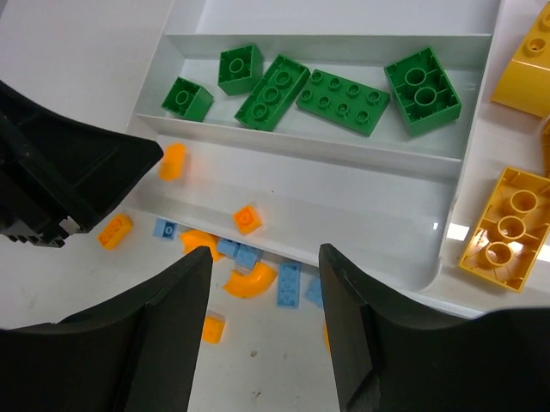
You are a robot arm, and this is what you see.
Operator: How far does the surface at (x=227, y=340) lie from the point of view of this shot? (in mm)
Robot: Approx. 257 millimetres.
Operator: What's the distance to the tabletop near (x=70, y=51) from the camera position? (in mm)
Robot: Approx. 414 millimetres.
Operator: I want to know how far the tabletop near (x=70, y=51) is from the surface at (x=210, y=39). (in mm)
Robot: Approx. 234 millimetres.
